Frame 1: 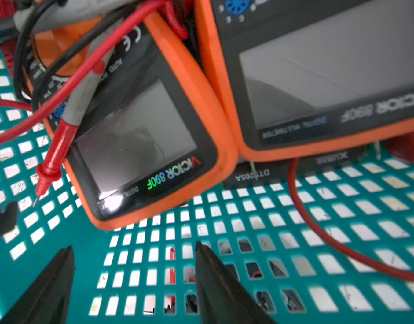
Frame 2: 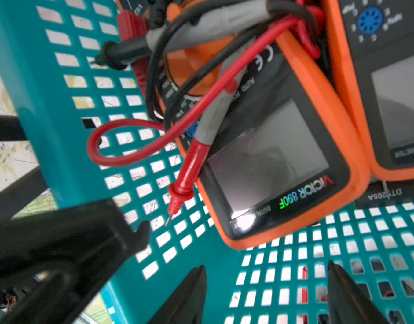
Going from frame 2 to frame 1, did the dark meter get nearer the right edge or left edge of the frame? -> left edge
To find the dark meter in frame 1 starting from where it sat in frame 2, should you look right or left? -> left
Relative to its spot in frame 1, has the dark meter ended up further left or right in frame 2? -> right
